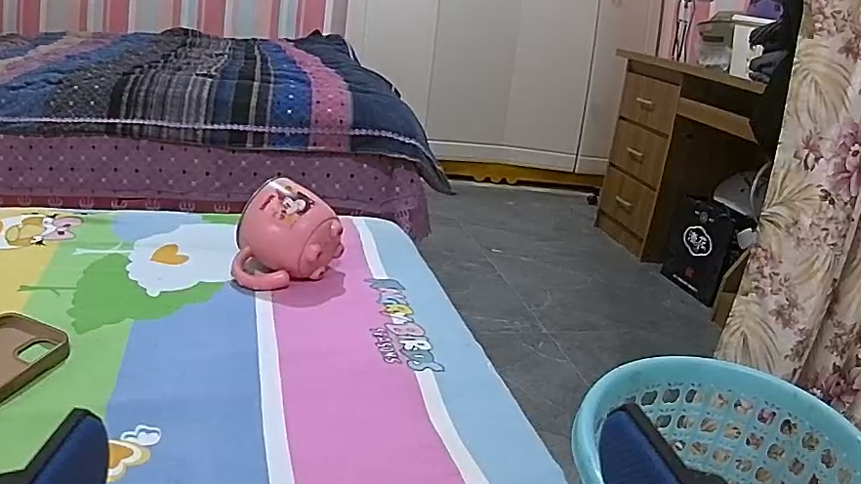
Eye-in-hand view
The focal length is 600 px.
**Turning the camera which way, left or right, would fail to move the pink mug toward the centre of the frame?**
right

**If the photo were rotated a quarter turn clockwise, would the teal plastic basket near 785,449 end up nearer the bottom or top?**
bottom

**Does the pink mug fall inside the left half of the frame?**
yes

